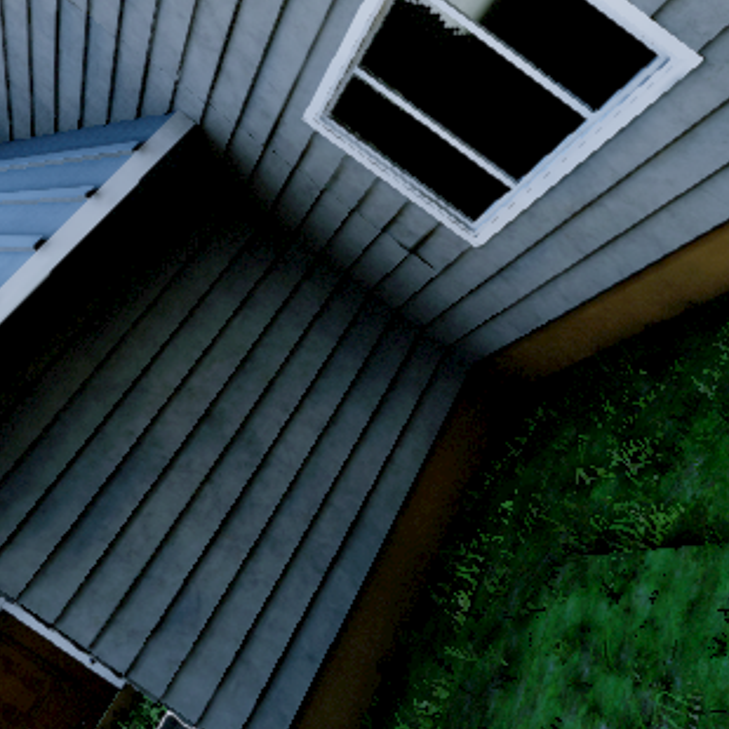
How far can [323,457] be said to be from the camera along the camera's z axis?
5435 mm

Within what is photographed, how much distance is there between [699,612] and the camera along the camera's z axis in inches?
123

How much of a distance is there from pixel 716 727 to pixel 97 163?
4735 mm

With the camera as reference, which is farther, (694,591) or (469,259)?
(469,259)

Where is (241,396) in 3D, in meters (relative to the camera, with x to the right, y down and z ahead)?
(-0.86, 0.17, 5.33)

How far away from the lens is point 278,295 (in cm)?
562

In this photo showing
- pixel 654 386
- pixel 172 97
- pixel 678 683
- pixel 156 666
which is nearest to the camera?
pixel 678 683

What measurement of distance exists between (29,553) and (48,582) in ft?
0.64

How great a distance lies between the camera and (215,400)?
207 inches

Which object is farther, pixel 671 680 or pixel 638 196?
pixel 638 196

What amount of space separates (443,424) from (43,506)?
9.14 ft

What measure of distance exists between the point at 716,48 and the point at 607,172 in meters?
0.90

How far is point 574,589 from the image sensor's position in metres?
3.96

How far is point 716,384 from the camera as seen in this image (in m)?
3.87

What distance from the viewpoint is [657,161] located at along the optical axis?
3573 millimetres

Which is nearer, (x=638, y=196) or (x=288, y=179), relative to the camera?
(x=638, y=196)

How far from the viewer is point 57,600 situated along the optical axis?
183 inches

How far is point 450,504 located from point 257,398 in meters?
1.60

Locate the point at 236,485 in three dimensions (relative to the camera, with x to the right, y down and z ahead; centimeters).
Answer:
(-84, 74, 516)

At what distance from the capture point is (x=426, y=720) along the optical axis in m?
4.50

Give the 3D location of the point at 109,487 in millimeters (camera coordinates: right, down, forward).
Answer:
(-1590, 717, 4893)

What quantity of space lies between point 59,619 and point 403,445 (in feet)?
7.98

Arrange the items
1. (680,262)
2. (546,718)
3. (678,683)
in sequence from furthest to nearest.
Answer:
(680,262) > (546,718) > (678,683)
